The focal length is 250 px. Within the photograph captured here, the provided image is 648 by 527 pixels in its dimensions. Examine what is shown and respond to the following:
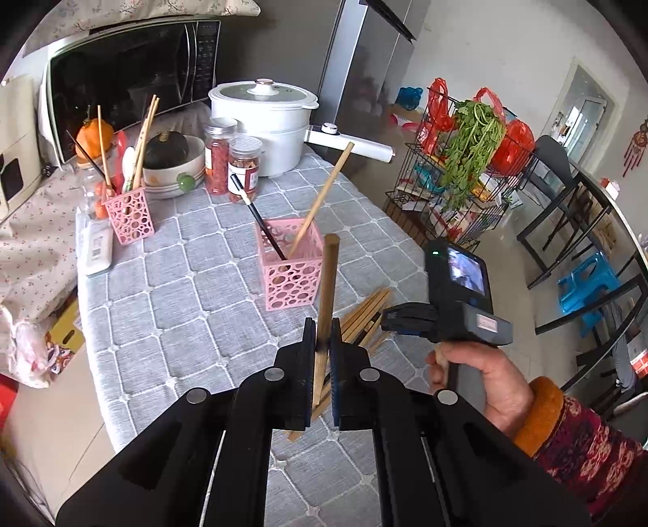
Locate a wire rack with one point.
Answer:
[480, 219]

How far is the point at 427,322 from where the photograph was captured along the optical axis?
0.211 metres

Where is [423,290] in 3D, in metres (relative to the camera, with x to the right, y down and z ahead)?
(0.171, 0.043, 0.406)

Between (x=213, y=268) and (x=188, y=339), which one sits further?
(x=213, y=268)

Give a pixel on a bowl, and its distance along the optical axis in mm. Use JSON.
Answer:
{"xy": [174, 174], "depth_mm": 371}

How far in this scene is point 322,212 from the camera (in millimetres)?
482

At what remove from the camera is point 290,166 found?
1.737ft

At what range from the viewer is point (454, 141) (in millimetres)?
437

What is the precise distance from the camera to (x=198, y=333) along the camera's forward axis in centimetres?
28.2

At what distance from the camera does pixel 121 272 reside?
295 millimetres

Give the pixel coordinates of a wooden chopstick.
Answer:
(327,284)

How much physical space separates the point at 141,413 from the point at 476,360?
0.351 m

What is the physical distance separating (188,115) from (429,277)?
0.706 m

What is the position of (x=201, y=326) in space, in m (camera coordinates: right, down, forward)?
(-0.159, 0.080, 0.289)

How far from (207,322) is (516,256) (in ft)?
5.433

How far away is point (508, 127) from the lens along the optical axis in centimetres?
40.3

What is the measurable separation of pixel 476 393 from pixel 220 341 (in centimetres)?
28.7

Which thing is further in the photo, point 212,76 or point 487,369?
point 212,76

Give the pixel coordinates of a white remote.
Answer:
(97, 251)

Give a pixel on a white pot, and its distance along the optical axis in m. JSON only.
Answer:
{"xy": [263, 118], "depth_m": 0.392}

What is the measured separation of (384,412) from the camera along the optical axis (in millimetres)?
61

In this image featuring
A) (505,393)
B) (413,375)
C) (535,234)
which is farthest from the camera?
(535,234)

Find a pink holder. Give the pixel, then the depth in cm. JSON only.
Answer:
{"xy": [290, 264], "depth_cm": 26.2}
